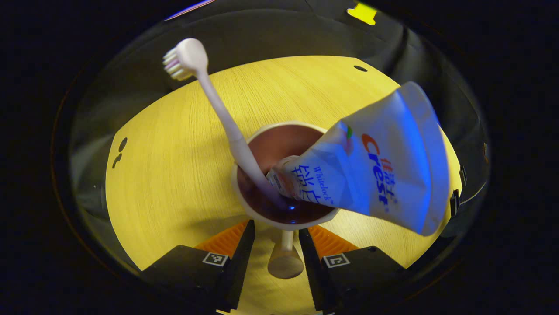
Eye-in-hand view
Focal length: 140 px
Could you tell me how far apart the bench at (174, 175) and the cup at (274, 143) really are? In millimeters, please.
approx. 183 mm

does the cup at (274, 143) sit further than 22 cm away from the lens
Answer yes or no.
no

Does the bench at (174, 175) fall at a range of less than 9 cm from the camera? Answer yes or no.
no

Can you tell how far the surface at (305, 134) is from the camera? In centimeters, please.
approx. 10.8 cm

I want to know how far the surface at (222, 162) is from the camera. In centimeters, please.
approx. 19.1 cm

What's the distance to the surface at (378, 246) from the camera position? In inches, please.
approx. 5.2 in

